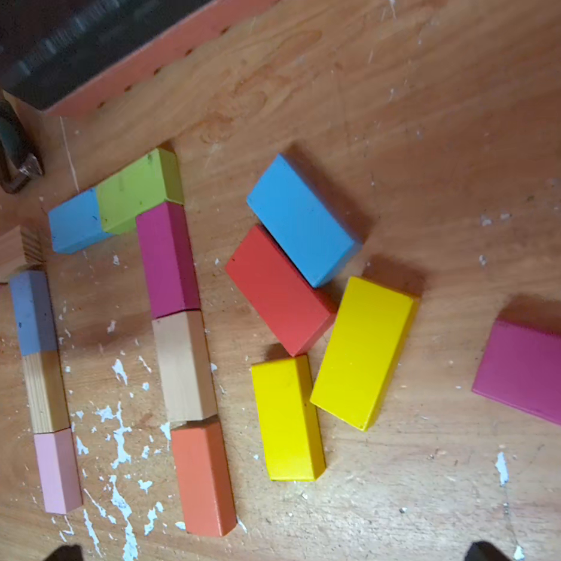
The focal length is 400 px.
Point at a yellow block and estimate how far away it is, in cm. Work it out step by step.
Location: (377, 311)
Endpoints: (338, 417), (385, 288)
Apparent size = sqrt((385 - 338)^2 + (417 - 288)^2) = 137 px
Real size ≈ 6.0 cm
Depth = focal length * real size / apparent size = 400 * 6.0 / 137 = 17.5 cm
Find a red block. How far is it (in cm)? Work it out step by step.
Location: (297, 311)
Endpoints: (237, 249), (319, 337)
Apparent size = sqrt((319 - 237)^2 + (337 - 249)^2) = 120 px
Real size ≈ 6.3 cm
Depth = focal length * real size / apparent size = 400 * 6.3 / 120 = 21.0 cm
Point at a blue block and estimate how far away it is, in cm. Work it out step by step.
Location: (293, 215)
Endpoints: (260, 179), (340, 270)
Apparent size = sqrt((340 - 260)^2 + (270 - 179)^2) = 121 px
Real size ≈ 6.1 cm
Depth = focal length * real size / apparent size = 400 * 6.1 / 121 = 20.2 cm
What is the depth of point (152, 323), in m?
0.273
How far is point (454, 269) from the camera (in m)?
0.174
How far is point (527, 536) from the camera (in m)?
0.166
